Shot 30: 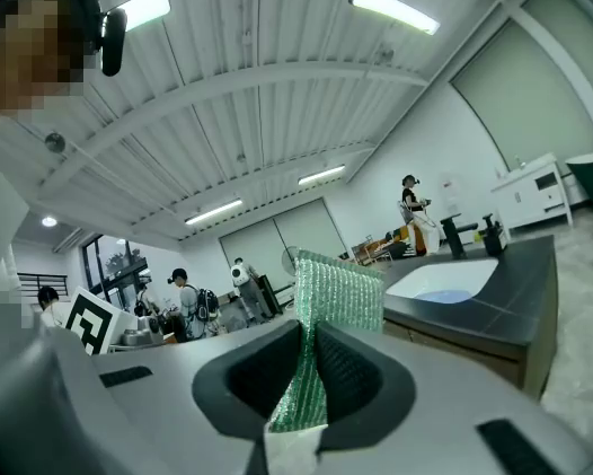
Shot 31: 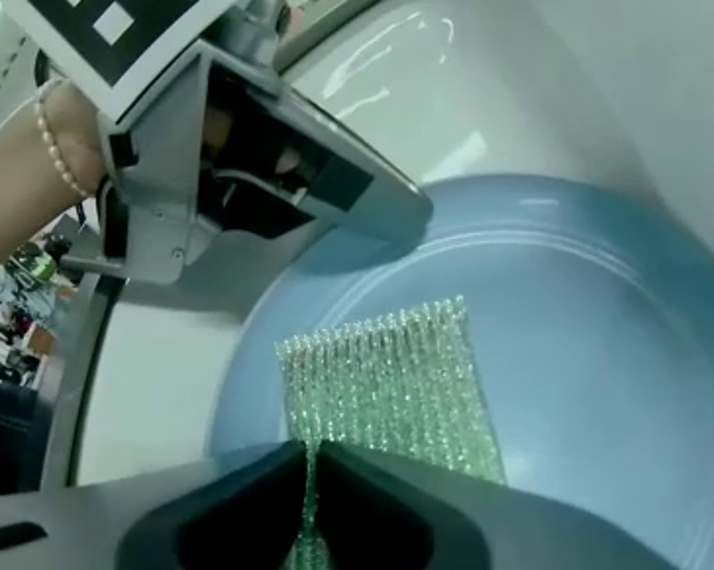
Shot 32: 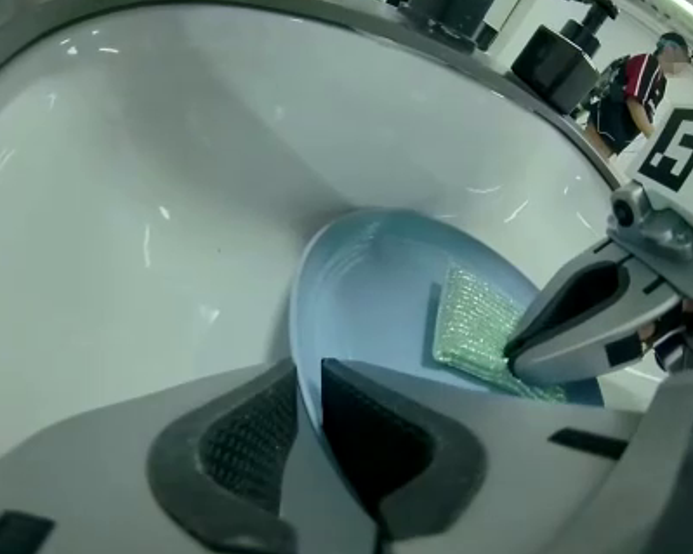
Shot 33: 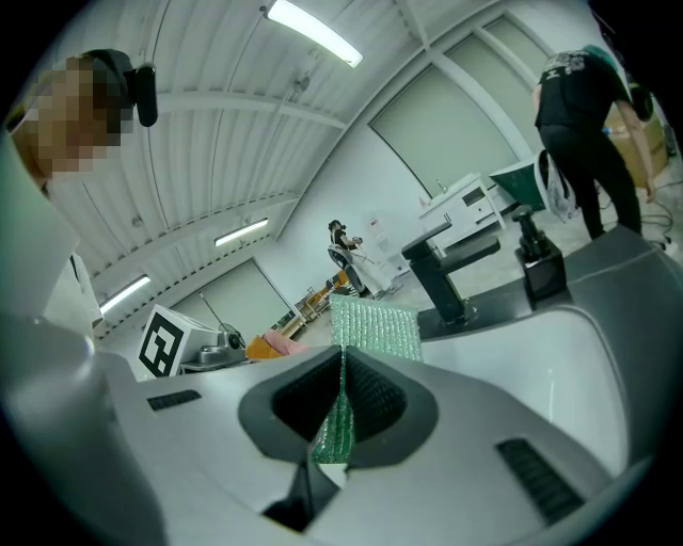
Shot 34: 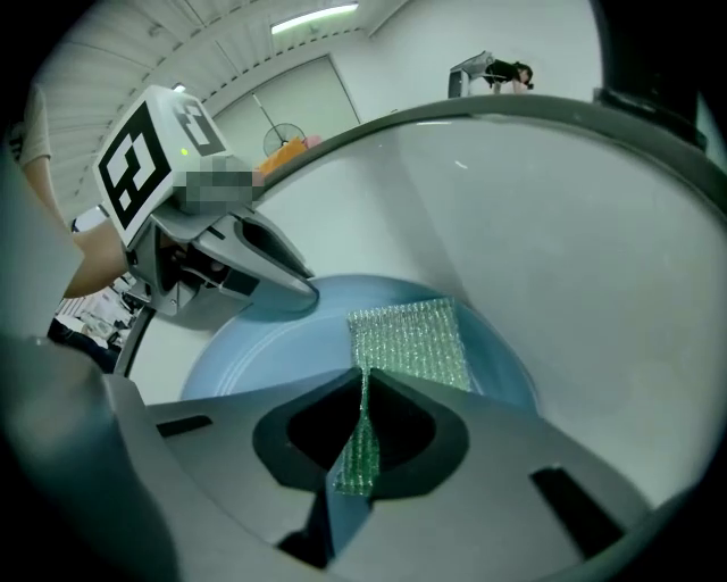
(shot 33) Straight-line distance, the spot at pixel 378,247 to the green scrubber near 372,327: 3.03 m.
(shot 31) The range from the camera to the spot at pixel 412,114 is 0.18 m.
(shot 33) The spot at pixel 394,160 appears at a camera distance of 2.28 m.
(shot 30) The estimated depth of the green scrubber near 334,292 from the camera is 0.12 m.
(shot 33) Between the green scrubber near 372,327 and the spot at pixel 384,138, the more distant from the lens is the spot at pixel 384,138.
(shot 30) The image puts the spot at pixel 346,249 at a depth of 4.91 m.
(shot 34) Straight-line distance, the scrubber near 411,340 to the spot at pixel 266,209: 0.21 m.
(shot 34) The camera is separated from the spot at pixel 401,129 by 0.12 m.
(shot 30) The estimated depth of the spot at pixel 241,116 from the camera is 1.76 m.
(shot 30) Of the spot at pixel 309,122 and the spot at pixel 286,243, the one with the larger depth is the spot at pixel 286,243.
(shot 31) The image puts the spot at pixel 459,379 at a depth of 0.12 m.
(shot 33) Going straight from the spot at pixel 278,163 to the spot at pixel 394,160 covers 1.90 m.
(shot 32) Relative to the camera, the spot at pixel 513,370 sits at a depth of 0.15 m.
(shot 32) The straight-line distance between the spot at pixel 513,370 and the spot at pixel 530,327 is 0.03 m.
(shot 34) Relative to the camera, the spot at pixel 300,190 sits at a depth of 0.18 m.
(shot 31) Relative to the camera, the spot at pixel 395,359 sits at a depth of 0.12 m.
